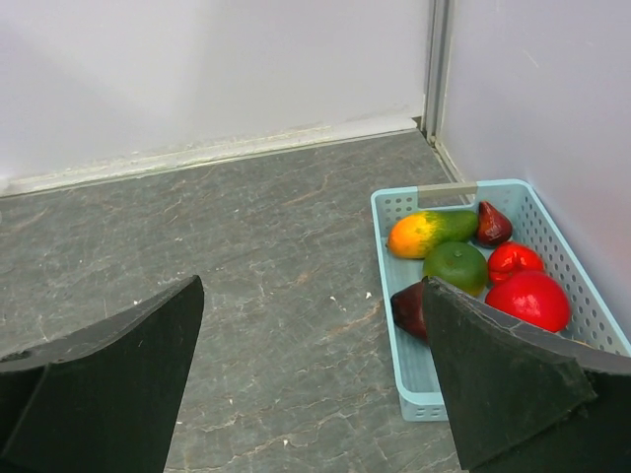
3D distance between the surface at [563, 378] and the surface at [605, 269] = 16.6 inches
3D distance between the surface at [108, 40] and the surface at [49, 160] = 11.9 inches
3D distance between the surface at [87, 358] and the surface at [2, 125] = 35.3 inches
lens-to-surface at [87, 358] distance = 2.9 inches
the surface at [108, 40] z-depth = 25.7 inches
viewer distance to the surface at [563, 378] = 2.5 inches
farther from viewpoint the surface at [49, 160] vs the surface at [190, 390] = the surface at [49, 160]
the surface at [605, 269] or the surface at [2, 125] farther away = the surface at [2, 125]
